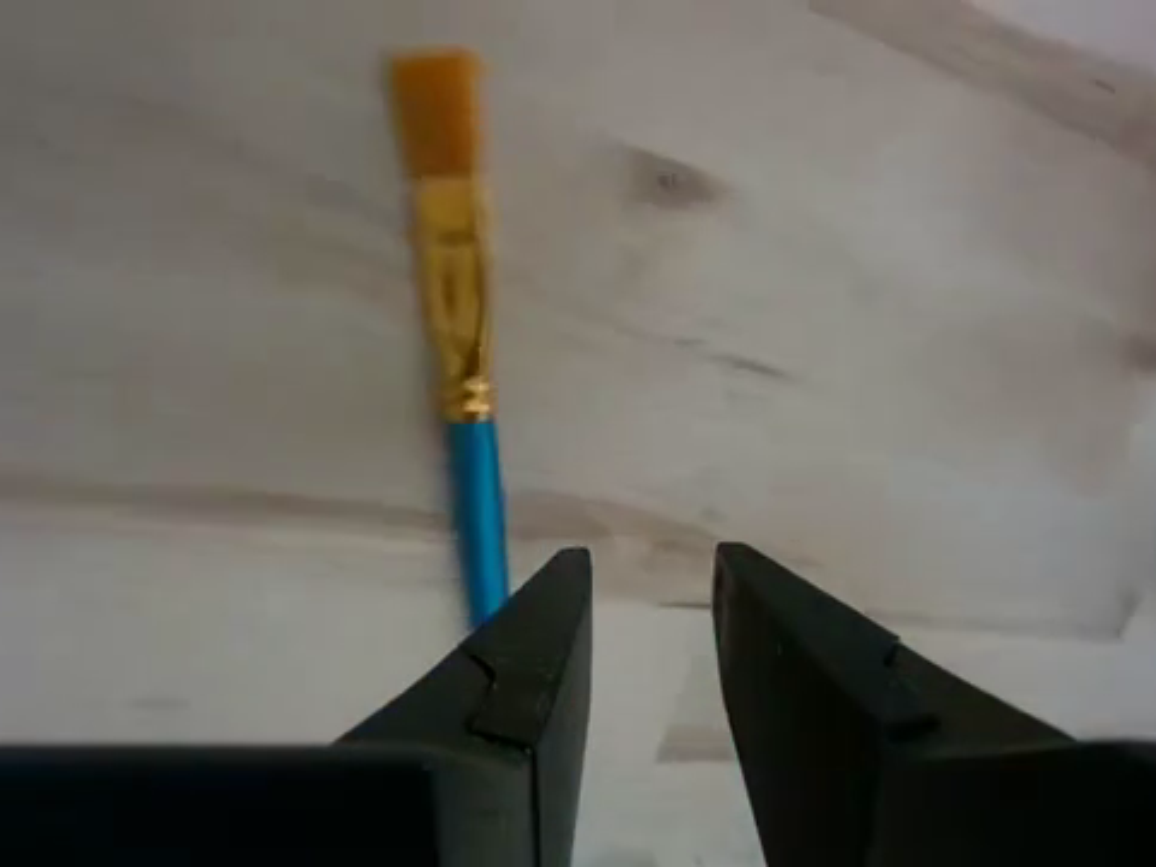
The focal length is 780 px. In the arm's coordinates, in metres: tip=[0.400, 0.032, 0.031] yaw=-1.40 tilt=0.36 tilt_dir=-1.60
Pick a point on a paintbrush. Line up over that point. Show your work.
Paintbrush: pixel (434, 75)
Going straight down, the gripper lands at: (552, 448)
Gap right in the picture ≈ -0.017 m
Gap up in the picture ≈ 0.065 m
Picture right, in the arm's axes = (cos(yaw), sin(yaw)) = (cos(-1.40), sin(-1.40)) = (0.170, -0.985)
Picture up, in the arm's axes = (-sin(yaw), cos(yaw)) = (0.985, 0.170)
Move = gap right × picture right + gap up × picture up = -0.017 × (0.170, -0.985) + 0.065 × (0.985, 0.170) = (0.061, 0.028) m
New position = tip + move = (0.400, 0.032) + (0.061, 0.028) = (0.461, 0.060) m
Distance to move = √(0.061² + 0.028²) = 0.067 m
Lined up already (within 0.02 m)? 0.067 ≥ 0.02, so no
